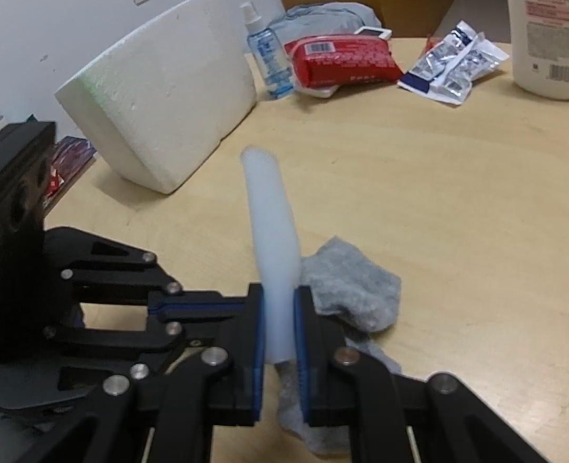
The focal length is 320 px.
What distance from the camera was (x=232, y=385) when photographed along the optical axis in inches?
2.94

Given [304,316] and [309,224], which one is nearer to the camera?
[304,316]

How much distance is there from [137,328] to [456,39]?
417 mm

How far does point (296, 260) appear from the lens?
0.401 feet

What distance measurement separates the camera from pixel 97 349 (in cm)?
11.8

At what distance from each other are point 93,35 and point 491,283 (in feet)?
4.42

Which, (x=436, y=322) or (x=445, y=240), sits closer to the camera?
(x=436, y=322)

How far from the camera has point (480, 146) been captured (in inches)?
8.32

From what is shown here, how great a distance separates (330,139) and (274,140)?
63mm

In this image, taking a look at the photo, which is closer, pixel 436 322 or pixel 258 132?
pixel 436 322

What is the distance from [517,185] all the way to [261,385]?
0.21 metres

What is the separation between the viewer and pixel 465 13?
82.42 inches

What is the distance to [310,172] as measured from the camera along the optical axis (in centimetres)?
26.5

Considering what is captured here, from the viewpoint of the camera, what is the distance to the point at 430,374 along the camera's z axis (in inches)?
5.40

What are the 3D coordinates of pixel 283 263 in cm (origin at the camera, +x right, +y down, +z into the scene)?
(0.0, 1.2, 11.9)

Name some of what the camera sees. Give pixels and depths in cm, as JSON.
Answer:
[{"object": "white foam tube", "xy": [272, 232], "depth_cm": 12.7}]

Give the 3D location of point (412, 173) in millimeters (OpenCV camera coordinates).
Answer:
(95, -42, 222)

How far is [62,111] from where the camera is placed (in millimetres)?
903
